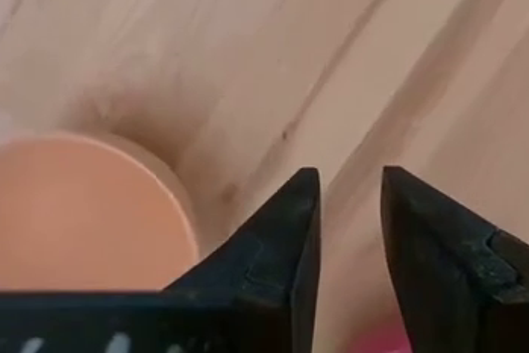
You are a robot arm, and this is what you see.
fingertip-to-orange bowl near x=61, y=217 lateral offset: Left by 181 mm
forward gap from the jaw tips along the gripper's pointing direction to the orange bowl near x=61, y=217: 197 mm
